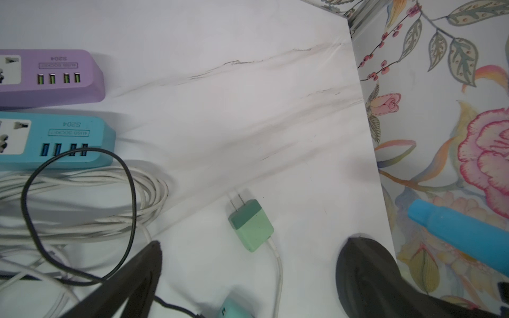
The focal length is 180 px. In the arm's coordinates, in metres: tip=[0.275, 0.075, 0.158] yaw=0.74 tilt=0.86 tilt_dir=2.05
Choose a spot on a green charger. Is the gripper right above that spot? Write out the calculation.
Green charger: pixel (250, 226)
Where the gripper would land: (216, 236)
Gap right in the picture ≈ 0.038 m
Gap up in the picture ≈ 0.012 m
Picture right, in the arm's axes = (cos(yaw), sin(yaw)) = (cos(0.74), sin(0.74)) = (0.738, 0.674)
Picture up, in the arm's axes = (-sin(yaw), cos(yaw)) = (-0.674, 0.738)
Move = gap right × picture right + gap up × picture up = 0.038 × (0.738, 0.674) + 0.012 × (-0.674, 0.738) = (0.020, 0.034) m
Goal = tip + move = (0.275, 0.075) + (0.020, 0.034) = (0.295, 0.109) m
Length of the move = √(0.020² + 0.034²) = 0.039 m
Lined up (within 0.02 m)? 0.039 ≥ 0.02, so no
